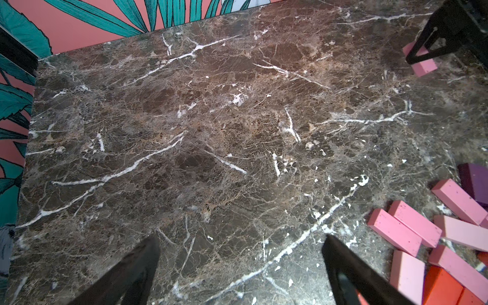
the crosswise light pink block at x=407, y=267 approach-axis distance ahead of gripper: 0.07 m
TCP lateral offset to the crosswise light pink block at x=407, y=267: right 0.22 m
